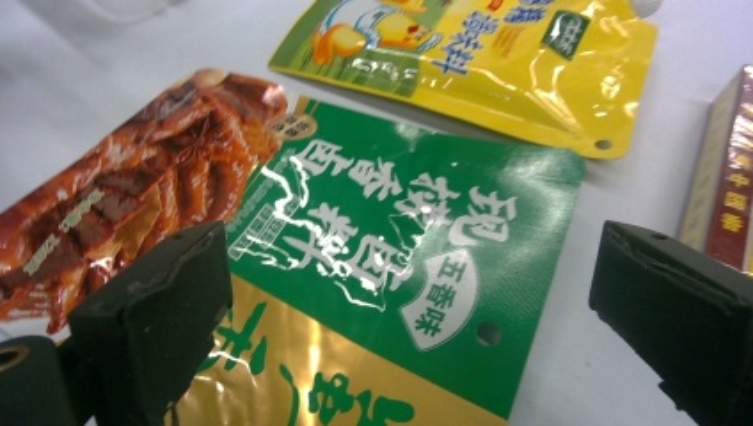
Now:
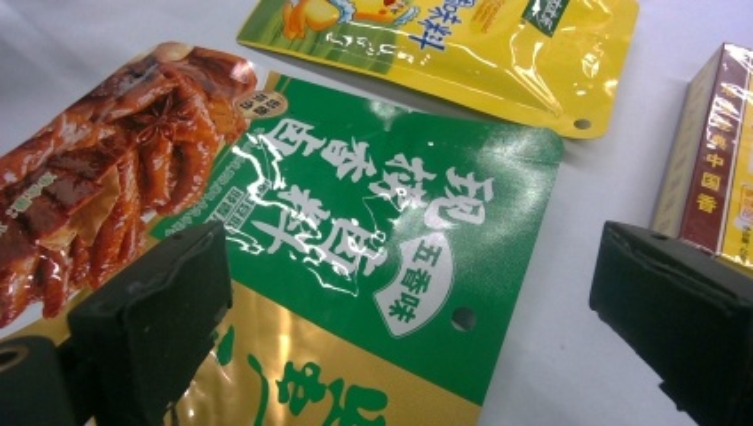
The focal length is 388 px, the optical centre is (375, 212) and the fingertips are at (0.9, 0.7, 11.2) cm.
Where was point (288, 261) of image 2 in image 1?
[317, 276]
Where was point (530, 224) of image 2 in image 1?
[552, 242]
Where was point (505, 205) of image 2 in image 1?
[528, 223]
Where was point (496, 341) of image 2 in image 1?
[520, 357]
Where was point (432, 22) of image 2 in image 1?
[454, 48]
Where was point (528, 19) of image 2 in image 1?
[548, 44]
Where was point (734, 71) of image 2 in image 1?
out of view
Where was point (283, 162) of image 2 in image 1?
[312, 181]
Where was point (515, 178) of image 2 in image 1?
[538, 197]
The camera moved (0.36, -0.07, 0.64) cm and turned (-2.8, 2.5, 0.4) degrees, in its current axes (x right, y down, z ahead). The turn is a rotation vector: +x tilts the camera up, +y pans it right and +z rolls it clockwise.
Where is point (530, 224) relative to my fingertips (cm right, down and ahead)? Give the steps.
Same point in image 1: (552, 242)
Lens distortion: small
Corrected for the turn = (552, 242) rotated by (2.8, -2.5, -0.4) degrees = (532, 221)
Parallax in y = 221 - 224 = -3 px, too small to triangulate
Depth by eye ≈ 13.8 cm
Right of the camera = (x - centre x) * depth / focal length = (530 - 375) * 13.8 / 388 = 5.5 cm
Down from the camera = (y - centre y) * depth / focal length = (224 - 212) * 13.8 / 388 = 0.4 cm
From the fingertips = (right, down, depth) - fingertips = (5.5, 0.4, 13.8) - (0.9, 0.7, 11.2) = (4.6, -0.3, 2.6) cm
Would closing now pinch that exact spot? no
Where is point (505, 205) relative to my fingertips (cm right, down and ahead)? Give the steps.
Same point in image 1: (528, 223)
Lens distortion: small
Corrected for the turn = (528, 223) rotated by (2.8, -2.5, -0.4) degrees = (509, 203)
Parallax in x = 509 - 505 = 4 px, too small to triangulate
Depth by eye ≈ 14.4 cm
Right of the camera = (x - centre x) * depth / focal length = (505 - 375) * 14.4 / 388 = 4.8 cm
Down from the camera = (y - centre y) * depth / focal length = (205 - 212) * 14.4 / 388 = -0.3 cm
From the fingertips = (right, down, depth) - fingertips = (4.8, -0.3, 14.4) - (0.9, 0.7, 11.2) = (3.9, -1.0, 3.2) cm
Would closing now pinch that exact spot? no
